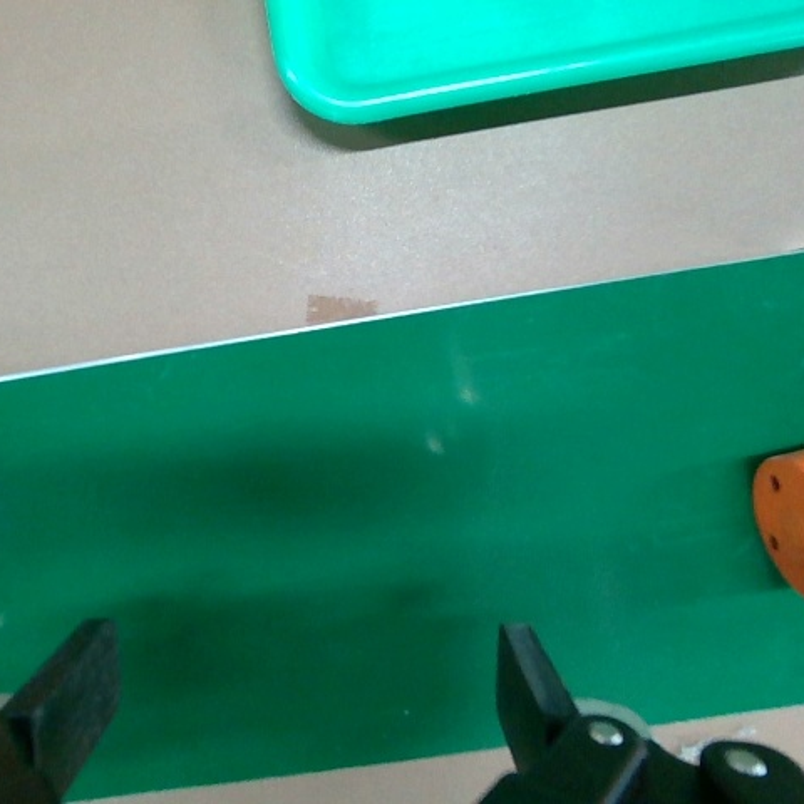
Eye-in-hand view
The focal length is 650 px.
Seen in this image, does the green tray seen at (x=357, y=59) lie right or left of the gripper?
right

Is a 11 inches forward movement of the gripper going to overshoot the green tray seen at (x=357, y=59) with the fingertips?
yep

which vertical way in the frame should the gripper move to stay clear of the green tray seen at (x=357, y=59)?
down

